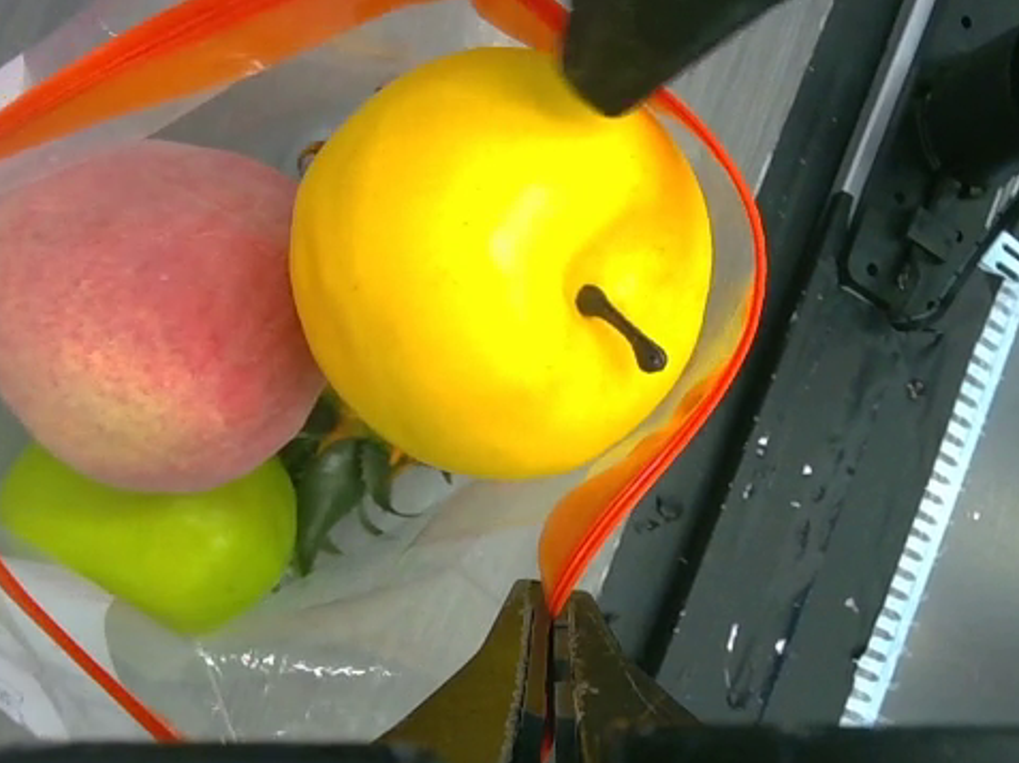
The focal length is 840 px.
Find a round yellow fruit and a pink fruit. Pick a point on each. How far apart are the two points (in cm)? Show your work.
Round yellow fruit: pixel (500, 244), depth ≈ 13.5 cm
Pink fruit: pixel (131, 308), depth ≈ 15.8 cm
Gap in the image plane ≈ 7.2 cm
Depth gap = 15.8 - 13.5 = 2.3 cm
Straight-line distance = √(gap in the image plane² + depth gap²) = √(7.2² + 2.3²) = 7.6 cm
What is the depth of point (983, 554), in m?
0.448
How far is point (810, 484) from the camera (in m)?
0.410
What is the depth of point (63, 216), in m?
0.160
